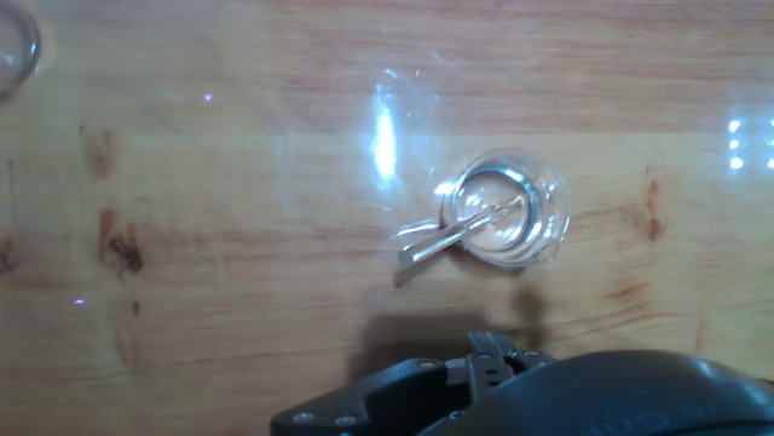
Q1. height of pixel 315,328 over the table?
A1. 0.0 in

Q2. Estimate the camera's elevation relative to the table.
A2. 18.4 in

